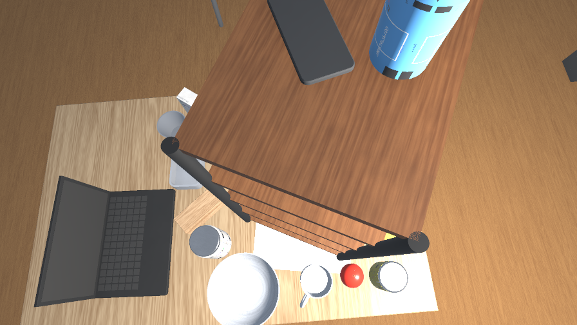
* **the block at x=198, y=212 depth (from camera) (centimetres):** 88.9
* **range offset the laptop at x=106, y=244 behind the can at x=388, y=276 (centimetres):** 13.5
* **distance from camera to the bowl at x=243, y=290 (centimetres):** 87.1
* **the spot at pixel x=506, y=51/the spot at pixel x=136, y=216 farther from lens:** spot at pixel x=506, y=51
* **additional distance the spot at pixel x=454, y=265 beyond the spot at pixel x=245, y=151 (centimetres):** 114.1
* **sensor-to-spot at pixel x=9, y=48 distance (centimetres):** 194.5
